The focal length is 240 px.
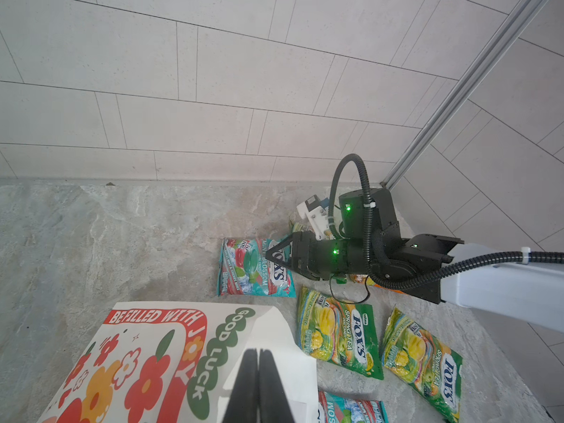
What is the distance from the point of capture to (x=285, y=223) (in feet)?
2.08

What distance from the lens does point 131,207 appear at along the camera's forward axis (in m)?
0.52

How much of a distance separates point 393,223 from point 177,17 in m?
0.49

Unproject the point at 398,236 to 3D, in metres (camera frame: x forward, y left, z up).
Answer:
(0.365, -0.167, -0.036)

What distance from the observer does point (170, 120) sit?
530 mm

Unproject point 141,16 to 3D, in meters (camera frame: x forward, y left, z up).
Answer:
(0.396, 0.241, 0.312)

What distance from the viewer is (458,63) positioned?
0.68m

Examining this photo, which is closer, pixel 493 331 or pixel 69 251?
pixel 69 251

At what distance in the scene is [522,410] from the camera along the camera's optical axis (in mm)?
508

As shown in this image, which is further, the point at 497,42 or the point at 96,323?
the point at 497,42

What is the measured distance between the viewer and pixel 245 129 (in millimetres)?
612

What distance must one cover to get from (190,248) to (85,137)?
0.33m

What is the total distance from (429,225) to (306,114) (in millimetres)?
520

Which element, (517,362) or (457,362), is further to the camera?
(517,362)

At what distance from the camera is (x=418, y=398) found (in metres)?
0.46

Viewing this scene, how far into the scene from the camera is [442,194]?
775mm

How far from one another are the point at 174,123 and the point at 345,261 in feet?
1.54

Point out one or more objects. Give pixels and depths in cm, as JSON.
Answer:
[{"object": "teal-red packet", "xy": [256, 267], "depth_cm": 48.2}]
